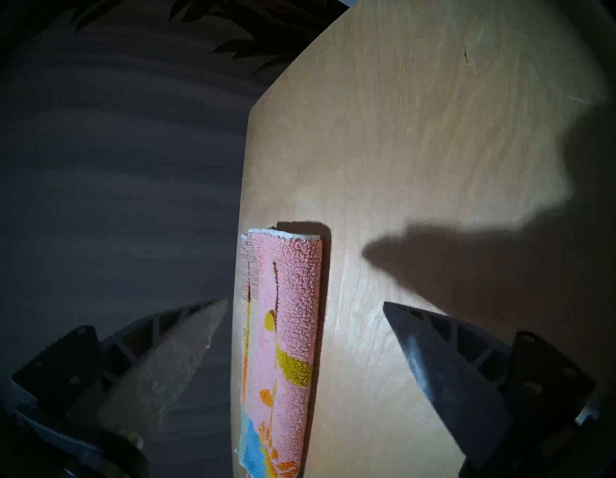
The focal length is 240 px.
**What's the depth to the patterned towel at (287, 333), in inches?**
7.9

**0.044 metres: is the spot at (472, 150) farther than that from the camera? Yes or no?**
yes

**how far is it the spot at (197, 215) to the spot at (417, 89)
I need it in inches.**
34.7

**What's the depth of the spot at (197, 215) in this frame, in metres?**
0.874

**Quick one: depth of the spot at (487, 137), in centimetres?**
10.2

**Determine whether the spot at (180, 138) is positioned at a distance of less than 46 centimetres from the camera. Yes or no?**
no

